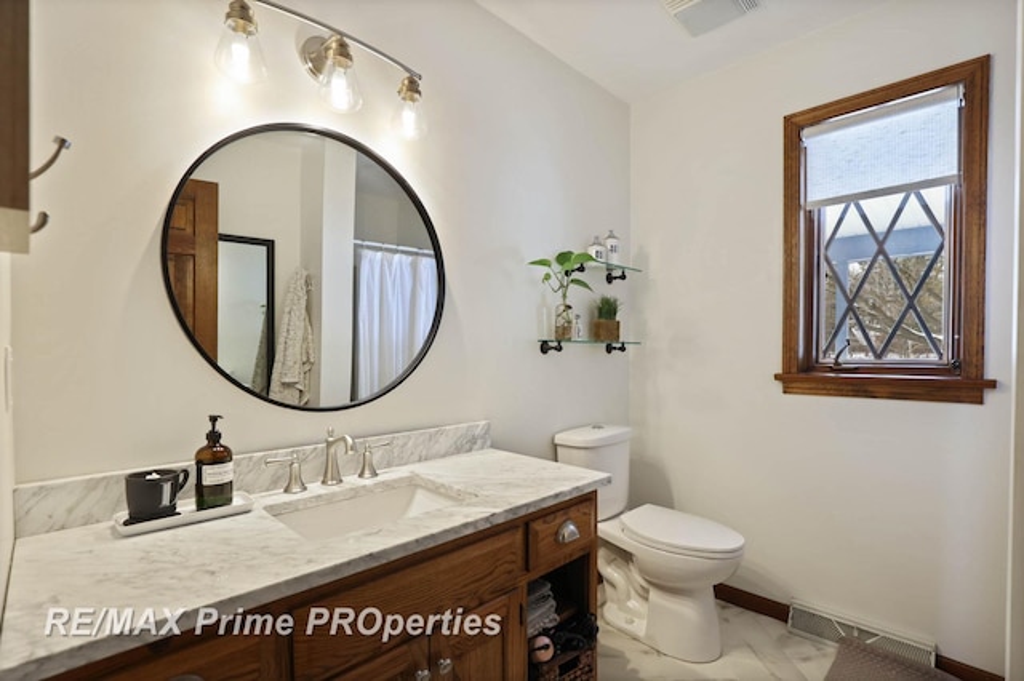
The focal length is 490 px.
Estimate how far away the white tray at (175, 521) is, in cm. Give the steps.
Opposite edges: (112, 527), (253, 501)
True span ≈ 31.5 cm
Apparent span = √((253 - 112)² + (527 - 501)²) = 143 px
Distance from the camera = focal length × true span / apparent span = 490 × 31.5 / 143 = 107.9 cm
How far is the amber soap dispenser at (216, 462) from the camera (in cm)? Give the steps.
Opposite edges: (213, 414), (215, 508)
True span ≈ 21.7 cm
Apparent span = √((215 - 213)² + (508 - 414)²) = 94 px
Distance from the camera = focal length × true span / apparent span = 490 × 21.7 / 94 = 113.1 cm
